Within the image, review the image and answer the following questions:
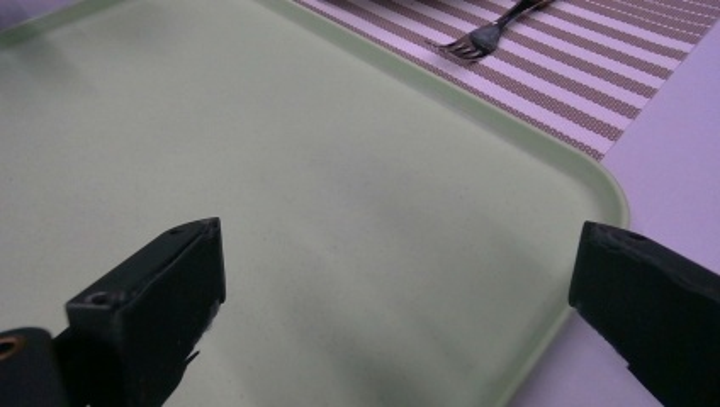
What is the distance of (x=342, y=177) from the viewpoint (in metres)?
0.184

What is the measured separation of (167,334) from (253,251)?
9.8 cm

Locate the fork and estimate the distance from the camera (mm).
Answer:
[479, 38], 243 mm

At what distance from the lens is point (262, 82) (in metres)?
0.230

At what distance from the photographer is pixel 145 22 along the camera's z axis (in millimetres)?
281

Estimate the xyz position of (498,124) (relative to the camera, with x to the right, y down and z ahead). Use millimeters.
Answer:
(71, -40, 189)

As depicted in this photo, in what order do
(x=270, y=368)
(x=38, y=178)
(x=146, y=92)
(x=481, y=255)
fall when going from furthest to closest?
1. (x=146, y=92)
2. (x=38, y=178)
3. (x=481, y=255)
4. (x=270, y=368)

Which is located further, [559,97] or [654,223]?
[559,97]

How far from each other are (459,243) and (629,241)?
0.278 feet

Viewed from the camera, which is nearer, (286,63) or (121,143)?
(121,143)

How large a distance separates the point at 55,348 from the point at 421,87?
0.649 feet

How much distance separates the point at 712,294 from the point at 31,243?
0.240 metres

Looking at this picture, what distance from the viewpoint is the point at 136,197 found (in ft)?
0.606

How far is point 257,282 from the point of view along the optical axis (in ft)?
0.508

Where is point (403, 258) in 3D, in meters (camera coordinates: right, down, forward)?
(0.019, 0.024, 0.157)

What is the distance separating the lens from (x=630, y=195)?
0.172 meters

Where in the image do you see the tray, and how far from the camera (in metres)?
[281, 170], 0.189 metres

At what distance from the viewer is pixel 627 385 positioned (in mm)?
127

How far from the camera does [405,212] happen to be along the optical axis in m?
0.170
